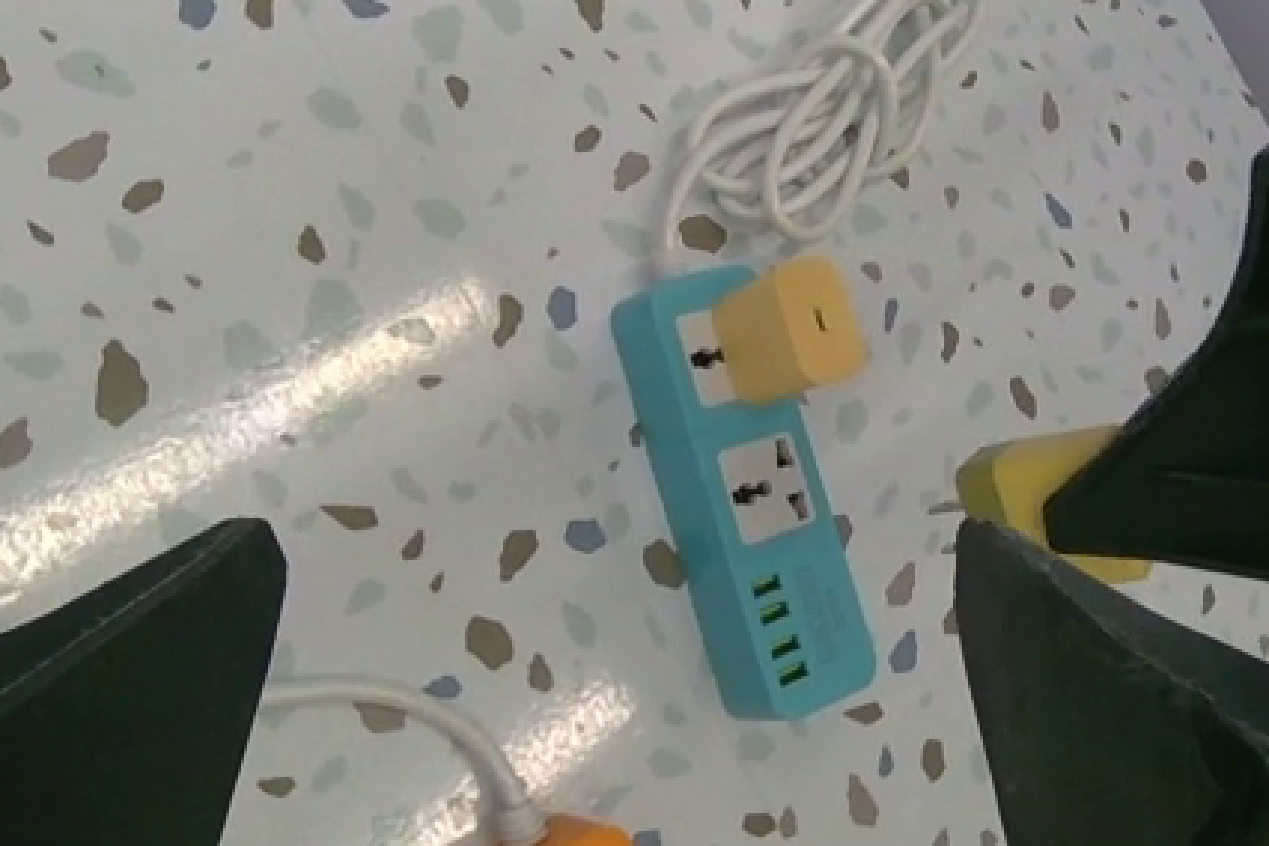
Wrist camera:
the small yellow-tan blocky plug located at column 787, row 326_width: 1.9 inches
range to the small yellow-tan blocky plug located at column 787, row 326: 15.0 inches
